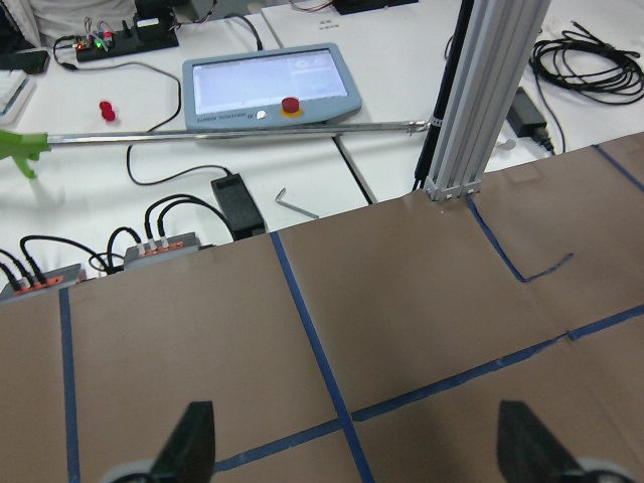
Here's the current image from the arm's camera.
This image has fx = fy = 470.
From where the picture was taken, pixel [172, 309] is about 19.6 in away.
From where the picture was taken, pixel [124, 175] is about 28.0 in away.
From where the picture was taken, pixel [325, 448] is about 16.5 in away.
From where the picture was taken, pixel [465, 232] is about 22.4 in away.
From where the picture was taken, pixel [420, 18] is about 40.6 in away.
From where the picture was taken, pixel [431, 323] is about 19.5 in away.
